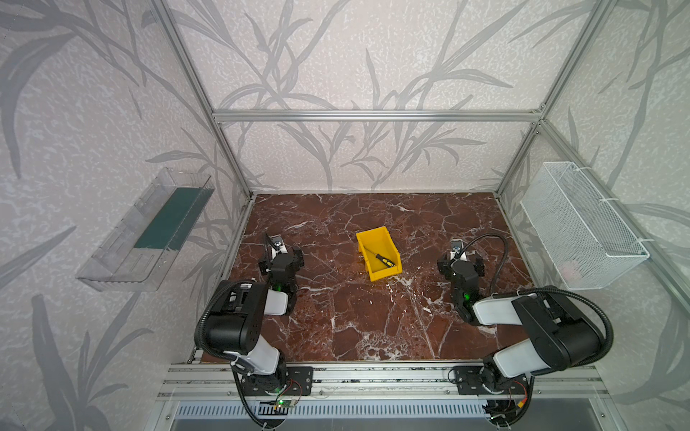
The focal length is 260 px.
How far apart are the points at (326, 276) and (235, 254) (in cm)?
37.7
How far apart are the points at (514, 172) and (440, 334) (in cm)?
76.9
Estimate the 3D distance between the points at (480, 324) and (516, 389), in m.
0.259
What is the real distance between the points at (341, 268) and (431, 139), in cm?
62.8
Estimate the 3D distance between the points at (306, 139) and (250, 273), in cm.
56.0
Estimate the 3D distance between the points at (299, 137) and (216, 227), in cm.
47.6
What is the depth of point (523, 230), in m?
1.119
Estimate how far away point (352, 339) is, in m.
0.831
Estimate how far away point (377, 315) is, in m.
0.879
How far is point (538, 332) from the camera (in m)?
0.470
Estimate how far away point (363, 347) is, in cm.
81.7
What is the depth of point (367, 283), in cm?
95.0
